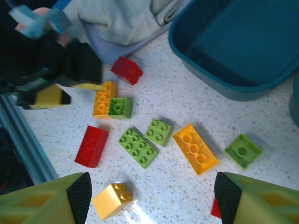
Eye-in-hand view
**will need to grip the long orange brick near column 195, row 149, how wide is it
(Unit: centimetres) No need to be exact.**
I'd say 3 centimetres.

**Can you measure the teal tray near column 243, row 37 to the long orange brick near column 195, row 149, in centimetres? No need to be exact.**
19 centimetres or so.

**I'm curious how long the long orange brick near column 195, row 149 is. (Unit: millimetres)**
I'd guess 63 millimetres.

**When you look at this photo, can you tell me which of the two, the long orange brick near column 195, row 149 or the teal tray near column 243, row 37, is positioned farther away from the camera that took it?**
Farther: the teal tray

